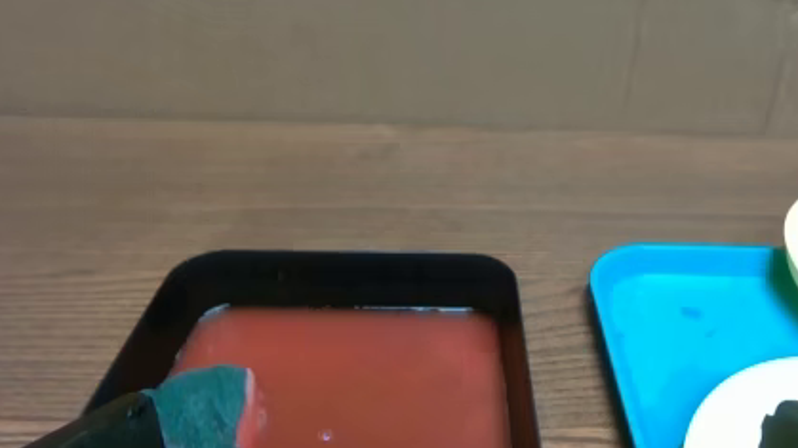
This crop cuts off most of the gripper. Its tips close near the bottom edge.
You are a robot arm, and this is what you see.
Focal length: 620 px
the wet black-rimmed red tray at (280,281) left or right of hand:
left
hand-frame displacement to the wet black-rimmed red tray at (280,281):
105 millimetres to the left, 122 millimetres down and 231 millimetres forward
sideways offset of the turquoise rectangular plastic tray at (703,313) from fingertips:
145 millimetres to the right
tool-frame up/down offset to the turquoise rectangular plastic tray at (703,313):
148 millimetres down
